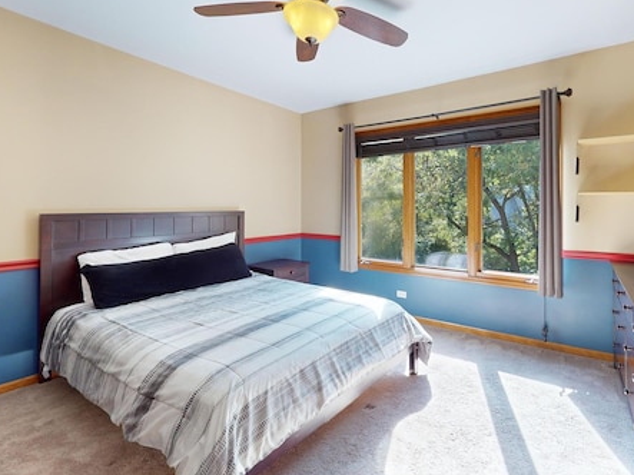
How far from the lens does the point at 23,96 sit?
2.84m

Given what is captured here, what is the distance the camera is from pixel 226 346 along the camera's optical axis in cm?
188

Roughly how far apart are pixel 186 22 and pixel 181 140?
3.99 feet

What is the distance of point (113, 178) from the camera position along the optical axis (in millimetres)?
3274

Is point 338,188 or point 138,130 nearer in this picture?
point 138,130

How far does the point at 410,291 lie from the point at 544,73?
251cm

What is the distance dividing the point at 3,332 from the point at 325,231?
3039 mm

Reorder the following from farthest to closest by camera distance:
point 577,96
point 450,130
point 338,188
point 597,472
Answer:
point 338,188, point 450,130, point 577,96, point 597,472

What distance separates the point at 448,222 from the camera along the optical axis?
355 centimetres

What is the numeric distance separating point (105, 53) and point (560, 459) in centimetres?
427

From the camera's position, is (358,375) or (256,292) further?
(256,292)

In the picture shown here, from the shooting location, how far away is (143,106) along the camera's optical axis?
342 cm

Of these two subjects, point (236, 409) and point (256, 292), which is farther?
point (256, 292)

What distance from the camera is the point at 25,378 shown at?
9.49 feet

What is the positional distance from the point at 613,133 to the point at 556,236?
0.93 m

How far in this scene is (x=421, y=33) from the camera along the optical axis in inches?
100

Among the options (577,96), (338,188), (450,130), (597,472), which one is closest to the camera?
(597,472)

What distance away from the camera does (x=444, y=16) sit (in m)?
2.29

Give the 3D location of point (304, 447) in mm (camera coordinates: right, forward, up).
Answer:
(-52, 1914, -1149)

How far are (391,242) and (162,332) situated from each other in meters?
2.67

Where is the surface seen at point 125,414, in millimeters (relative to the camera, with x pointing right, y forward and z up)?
(-907, 1854, -864)

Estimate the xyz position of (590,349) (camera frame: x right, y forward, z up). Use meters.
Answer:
(2.36, 2.62, -0.97)

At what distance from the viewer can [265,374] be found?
5.40 ft
